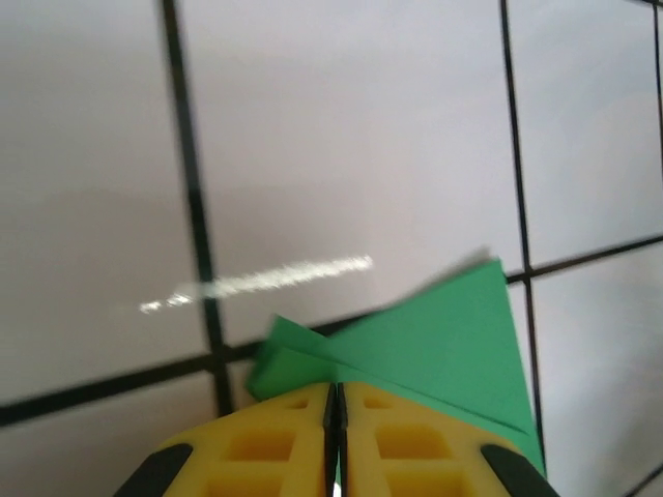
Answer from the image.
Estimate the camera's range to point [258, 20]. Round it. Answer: I'd estimate 0.09 m.
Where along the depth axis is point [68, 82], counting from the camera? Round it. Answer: About 0.07 m from the camera.
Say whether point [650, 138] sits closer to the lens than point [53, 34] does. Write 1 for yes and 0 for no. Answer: 0
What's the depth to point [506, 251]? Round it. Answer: Roughly 0.13 m from the viewpoint.
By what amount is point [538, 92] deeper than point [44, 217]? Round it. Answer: About 0.07 m.
